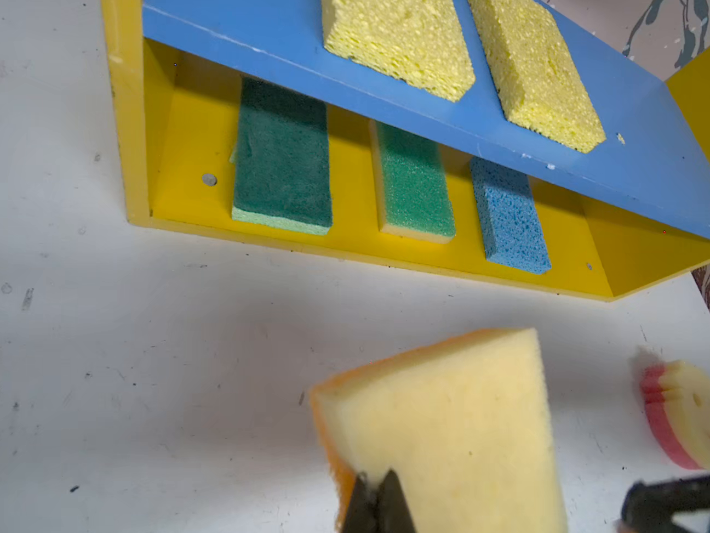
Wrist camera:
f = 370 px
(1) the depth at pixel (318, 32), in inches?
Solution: Roughly 6.7 inches.
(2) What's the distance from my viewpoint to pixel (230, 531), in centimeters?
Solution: It's 20.0 centimeters away.
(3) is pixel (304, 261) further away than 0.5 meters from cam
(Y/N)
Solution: N
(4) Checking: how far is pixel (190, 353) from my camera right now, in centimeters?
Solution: About 22.8 centimeters from the camera.
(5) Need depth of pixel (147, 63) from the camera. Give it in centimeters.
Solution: Somewhere near 16.1 centimeters.
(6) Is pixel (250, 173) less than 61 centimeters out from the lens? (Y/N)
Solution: Y
